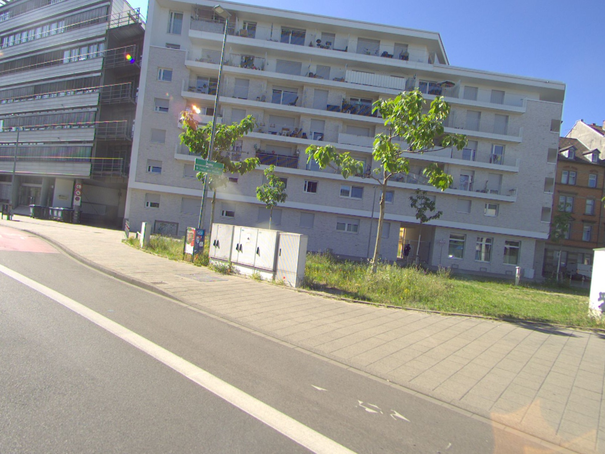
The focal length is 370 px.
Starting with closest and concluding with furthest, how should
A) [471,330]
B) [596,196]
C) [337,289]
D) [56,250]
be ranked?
[471,330]
[337,289]
[56,250]
[596,196]

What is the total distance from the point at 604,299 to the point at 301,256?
7.85 m

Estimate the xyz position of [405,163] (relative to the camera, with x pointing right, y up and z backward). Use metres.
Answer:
(2.92, 1.73, -10.56)

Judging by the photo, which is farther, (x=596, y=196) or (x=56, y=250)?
(x=596, y=196)

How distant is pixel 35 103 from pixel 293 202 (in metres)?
30.5

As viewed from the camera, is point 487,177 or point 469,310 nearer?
point 469,310

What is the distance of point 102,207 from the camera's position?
143ft

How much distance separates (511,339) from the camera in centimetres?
676

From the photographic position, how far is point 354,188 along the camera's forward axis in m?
35.7

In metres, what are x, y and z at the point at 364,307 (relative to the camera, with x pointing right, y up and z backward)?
(1.40, -1.74, -8.33)

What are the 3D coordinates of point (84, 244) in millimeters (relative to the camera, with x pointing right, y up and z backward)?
(-9634, -776, -16647)

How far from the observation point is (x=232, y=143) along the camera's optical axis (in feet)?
58.0

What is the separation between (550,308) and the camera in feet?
37.4

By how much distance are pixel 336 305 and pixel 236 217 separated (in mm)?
28157

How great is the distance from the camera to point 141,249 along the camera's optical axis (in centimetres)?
1627

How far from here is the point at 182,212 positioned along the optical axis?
116 feet

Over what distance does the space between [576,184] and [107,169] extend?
193 ft

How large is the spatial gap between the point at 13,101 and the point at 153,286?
161 feet

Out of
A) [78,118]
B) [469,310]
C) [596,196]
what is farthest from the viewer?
[596,196]

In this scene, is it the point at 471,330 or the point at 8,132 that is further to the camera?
the point at 8,132

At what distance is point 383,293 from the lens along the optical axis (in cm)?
995

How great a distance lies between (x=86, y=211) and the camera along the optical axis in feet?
140

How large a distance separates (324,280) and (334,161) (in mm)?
3859
